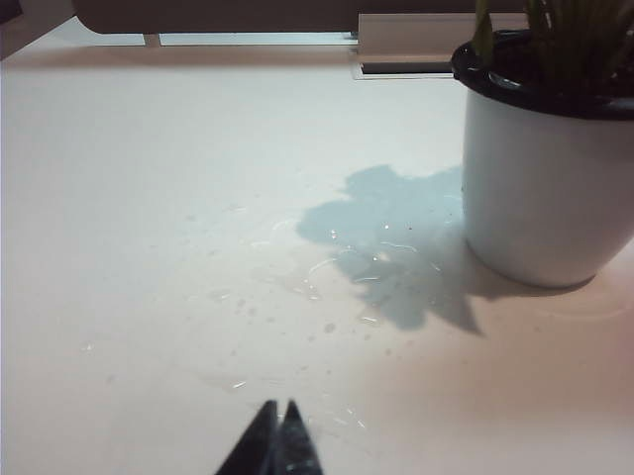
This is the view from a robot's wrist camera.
**Question:** The plant at [581, 39], left of the hand or right of it? Return JSON.
**Answer:** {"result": "right"}

**Question:** How far forward of the tool tip is the white pot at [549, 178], along the tool axis? [mm] Return JSON.
**Answer:** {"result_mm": 151}

**Question:** The plant at [581, 39] — how far ahead of the fingertips along the approach axis? [mm] Return JSON.
**Answer:** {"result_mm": 179}

**Question:** How far do I need to slide sideways to line up with the white pot? [mm] Return JSON. Count right as positive.
**Answer:** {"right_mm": 121}

